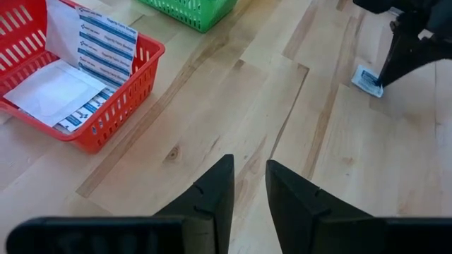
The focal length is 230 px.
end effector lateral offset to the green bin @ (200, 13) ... Left by 4 cm
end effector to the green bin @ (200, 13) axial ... 21 cm
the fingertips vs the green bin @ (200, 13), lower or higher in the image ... Lower
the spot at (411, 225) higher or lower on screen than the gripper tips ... Lower
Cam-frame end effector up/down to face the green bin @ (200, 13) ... Up
